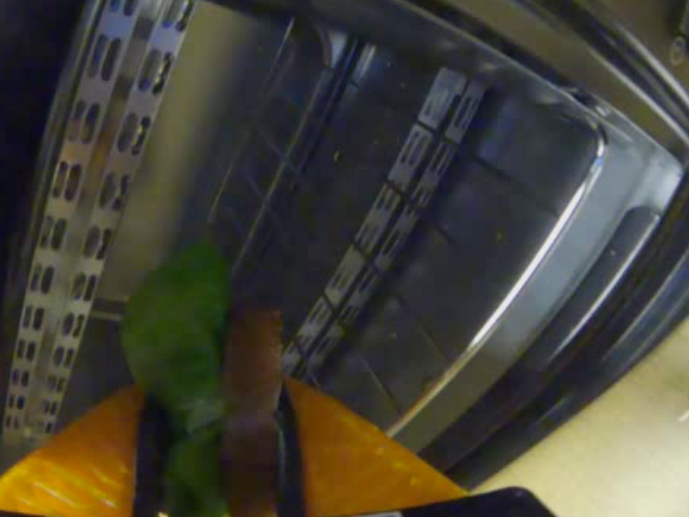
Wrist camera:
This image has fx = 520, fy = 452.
Q: Guess how far the spot at (327,415) is from the lens.
a) 7.6 centimeters
b) 12.4 centimeters
A: b) 12.4 centimeters
Q: From the camera, how far is the spot at (86,438)?
a) 5.4 centimeters
b) 10.3 centimeters
A: b) 10.3 centimeters
Q: Could you check if the spot at (432,508) is closer to the camera than 10 centimeters?
a) No
b) Yes
A: b) Yes
Q: Is the spot at (101,427) at less than 20 centimeters from the camera?
a) Yes
b) No
A: a) Yes
Q: Compare the spot at (305,419) with the spot at (425,484): which one is closer to the camera?
a) the spot at (305,419)
b) the spot at (425,484)
A: b) the spot at (425,484)
Q: I'd like the distance from the camera to the spot at (391,478).
a) 9.8 centimeters
b) 6.8 centimeters
A: a) 9.8 centimeters
